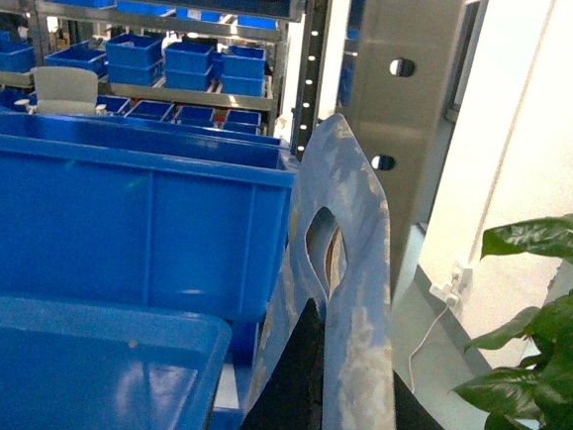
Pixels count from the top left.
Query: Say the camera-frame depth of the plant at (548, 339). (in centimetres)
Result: 86.3 cm
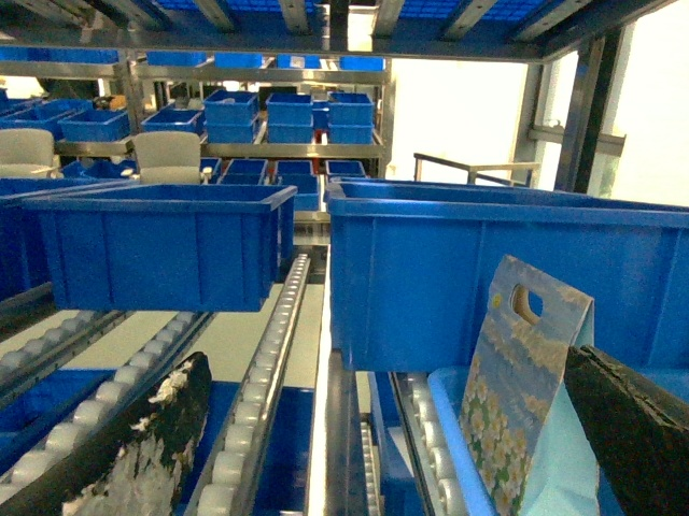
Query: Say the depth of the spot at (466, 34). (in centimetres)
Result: 88.8 cm
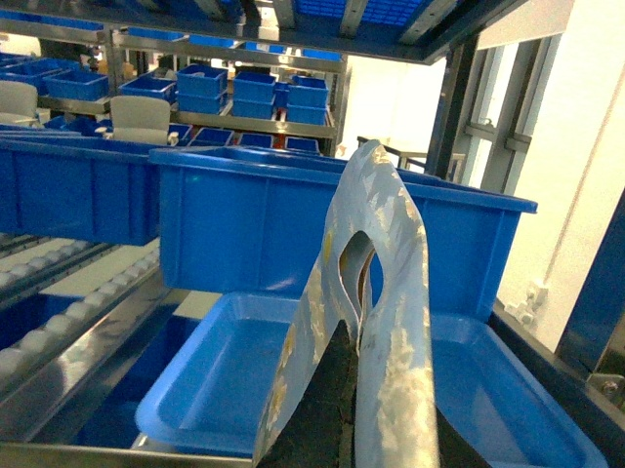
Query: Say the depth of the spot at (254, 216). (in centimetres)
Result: 46.1 cm
